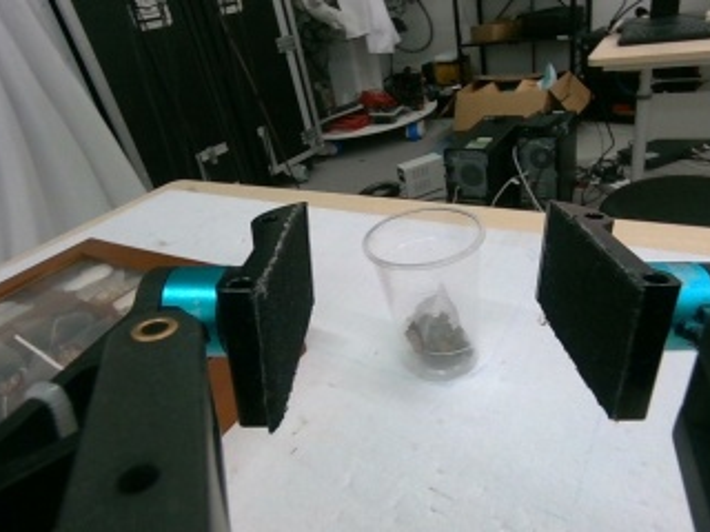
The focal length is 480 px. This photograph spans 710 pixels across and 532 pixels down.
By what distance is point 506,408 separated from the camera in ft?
0.895

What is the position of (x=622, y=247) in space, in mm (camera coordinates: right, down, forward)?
(50, -3, 86)

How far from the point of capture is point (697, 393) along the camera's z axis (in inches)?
2.90

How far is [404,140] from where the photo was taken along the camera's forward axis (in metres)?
2.944

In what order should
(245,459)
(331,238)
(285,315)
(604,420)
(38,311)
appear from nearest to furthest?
(285,315)
(604,420)
(245,459)
(38,311)
(331,238)

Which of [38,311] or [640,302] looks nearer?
[640,302]

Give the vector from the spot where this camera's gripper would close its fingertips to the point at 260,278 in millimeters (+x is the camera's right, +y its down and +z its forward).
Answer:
(-32, -4, -30)

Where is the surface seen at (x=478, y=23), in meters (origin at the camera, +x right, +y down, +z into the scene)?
(0.815, -1.602, 3.113)

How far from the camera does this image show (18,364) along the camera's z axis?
0.326 m

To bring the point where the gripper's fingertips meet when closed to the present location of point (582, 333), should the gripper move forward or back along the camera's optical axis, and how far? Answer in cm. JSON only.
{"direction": "back", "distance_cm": 1.9}

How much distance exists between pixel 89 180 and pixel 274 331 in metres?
2.038

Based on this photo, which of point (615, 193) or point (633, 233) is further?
point (615, 193)

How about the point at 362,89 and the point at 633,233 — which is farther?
the point at 362,89

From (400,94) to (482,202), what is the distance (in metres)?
1.743

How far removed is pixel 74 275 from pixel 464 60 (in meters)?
3.330

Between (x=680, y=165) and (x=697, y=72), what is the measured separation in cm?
66.6

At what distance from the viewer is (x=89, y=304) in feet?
1.238

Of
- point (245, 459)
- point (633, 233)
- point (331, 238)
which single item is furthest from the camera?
point (331, 238)

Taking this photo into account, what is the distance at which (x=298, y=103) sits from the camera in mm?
2565

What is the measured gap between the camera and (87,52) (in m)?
1.719

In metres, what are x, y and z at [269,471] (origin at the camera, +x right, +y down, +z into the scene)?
(-0.047, 0.115, 0.274)

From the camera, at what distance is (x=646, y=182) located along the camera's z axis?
0.962 m

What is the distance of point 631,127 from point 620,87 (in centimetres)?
22.7

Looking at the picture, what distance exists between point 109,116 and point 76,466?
210.6cm

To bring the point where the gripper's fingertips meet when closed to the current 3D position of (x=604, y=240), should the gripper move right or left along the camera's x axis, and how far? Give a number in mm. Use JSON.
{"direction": "right", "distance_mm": 30}

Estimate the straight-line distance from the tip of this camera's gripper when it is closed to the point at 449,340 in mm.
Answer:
182

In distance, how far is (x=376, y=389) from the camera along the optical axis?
1.014 feet
